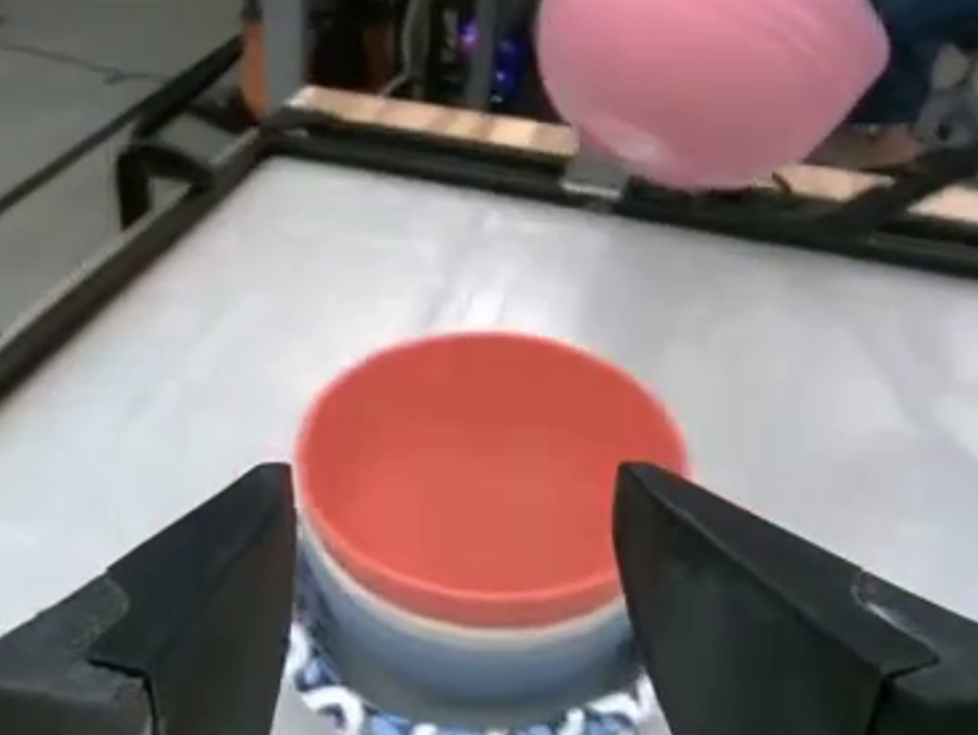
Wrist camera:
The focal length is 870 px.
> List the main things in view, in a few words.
Red bowl, stacked bowl beneath it, pink rounded object, gripper fingers, table
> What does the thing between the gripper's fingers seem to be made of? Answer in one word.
Plastic
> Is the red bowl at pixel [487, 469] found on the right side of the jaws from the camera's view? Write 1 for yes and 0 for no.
1
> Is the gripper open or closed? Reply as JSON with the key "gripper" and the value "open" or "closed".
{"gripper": "open"}
